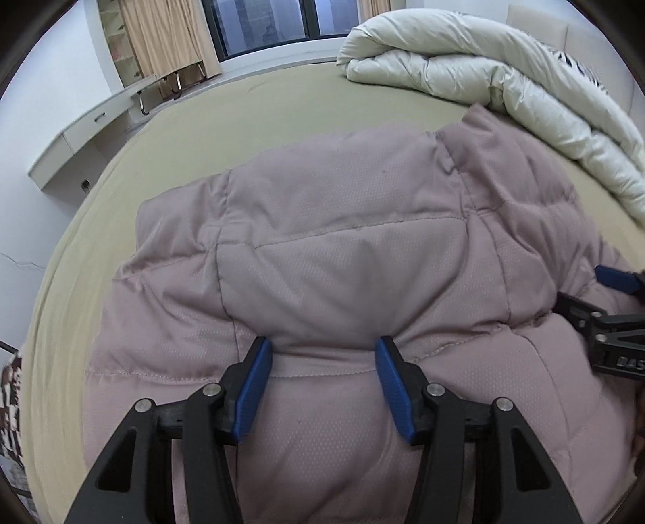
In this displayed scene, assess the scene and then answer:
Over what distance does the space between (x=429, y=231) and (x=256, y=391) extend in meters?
0.101

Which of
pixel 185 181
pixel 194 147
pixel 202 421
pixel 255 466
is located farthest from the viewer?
pixel 194 147

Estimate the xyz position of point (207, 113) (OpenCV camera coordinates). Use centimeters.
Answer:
(-33.8, -47.9, 54.2)

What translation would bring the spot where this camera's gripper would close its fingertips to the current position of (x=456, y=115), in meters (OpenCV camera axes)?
(0.270, -0.364, 0.234)

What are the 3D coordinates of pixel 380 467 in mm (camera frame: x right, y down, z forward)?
(24, 79, 79)

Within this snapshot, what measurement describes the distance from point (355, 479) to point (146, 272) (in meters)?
0.167

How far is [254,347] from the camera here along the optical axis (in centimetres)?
10.3

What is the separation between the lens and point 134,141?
0.618 meters

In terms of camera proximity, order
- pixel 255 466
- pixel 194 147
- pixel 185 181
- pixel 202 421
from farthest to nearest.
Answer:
pixel 194 147 → pixel 185 181 → pixel 255 466 → pixel 202 421

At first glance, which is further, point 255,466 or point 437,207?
point 437,207

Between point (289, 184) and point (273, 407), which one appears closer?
point (273, 407)

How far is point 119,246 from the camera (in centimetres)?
26.0

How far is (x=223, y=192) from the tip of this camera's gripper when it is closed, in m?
0.107

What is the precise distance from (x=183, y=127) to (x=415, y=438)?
77.4 centimetres

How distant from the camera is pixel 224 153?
1.147 ft

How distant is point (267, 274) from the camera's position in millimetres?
112

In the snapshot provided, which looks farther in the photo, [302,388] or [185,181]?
[185,181]

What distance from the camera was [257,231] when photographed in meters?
0.122

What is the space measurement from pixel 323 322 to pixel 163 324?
0.303ft

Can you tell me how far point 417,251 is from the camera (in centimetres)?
10.4

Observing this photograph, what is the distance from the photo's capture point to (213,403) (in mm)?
67

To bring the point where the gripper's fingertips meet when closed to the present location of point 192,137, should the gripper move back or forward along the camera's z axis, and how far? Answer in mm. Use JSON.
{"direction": "forward", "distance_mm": 309}

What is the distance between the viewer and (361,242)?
10.6 cm

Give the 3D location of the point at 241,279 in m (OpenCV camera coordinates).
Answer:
(-0.039, 0.000, 0.113)

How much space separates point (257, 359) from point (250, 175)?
0.105 metres

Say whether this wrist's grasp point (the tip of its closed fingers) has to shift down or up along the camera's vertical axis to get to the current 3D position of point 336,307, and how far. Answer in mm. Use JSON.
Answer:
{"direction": "up", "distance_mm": 22}

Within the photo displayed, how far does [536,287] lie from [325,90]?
65.2 centimetres
